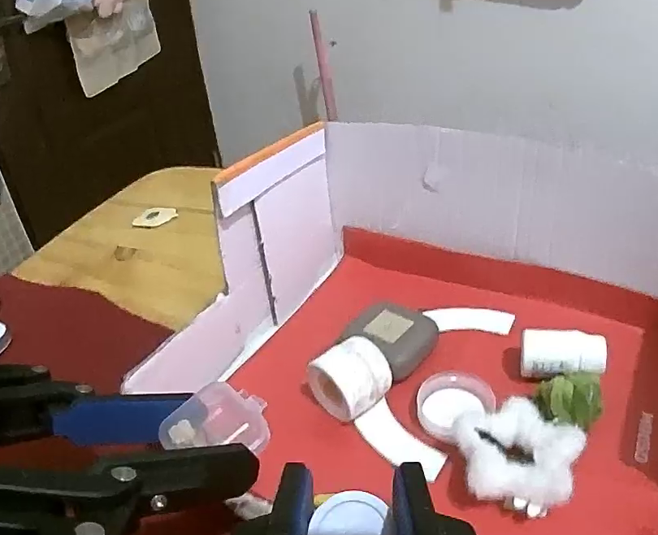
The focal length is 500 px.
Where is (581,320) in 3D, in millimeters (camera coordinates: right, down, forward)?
(160, 29, 291)

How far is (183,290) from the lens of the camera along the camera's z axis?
39.2cm

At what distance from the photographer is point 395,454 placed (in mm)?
229

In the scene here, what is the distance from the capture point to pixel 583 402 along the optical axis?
8.45 inches

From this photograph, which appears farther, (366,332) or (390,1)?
(390,1)

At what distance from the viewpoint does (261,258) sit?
31.1 cm

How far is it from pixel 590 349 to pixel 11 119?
4.528 ft

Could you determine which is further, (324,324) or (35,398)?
(324,324)

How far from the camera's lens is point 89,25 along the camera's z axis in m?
1.21

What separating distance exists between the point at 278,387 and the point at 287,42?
1443 millimetres

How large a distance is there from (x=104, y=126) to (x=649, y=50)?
1.50 meters

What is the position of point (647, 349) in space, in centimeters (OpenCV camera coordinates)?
(19.5, 4.3, 26.1)

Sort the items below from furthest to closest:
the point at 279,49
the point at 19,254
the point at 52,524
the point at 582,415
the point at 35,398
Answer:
the point at 279,49 > the point at 19,254 > the point at 582,415 > the point at 35,398 > the point at 52,524

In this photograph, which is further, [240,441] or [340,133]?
[340,133]

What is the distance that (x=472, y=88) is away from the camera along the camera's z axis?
126.8 centimetres

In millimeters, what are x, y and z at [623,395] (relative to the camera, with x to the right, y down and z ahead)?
(164, 66, 238)

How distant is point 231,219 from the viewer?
11.03 inches

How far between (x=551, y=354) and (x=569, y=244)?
0.257 ft

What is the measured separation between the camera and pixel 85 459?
0.24 m

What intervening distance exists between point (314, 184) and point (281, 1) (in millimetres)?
1324

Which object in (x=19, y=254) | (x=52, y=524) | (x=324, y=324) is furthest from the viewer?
(x=19, y=254)

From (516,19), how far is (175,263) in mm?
1100

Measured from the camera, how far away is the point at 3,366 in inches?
6.45
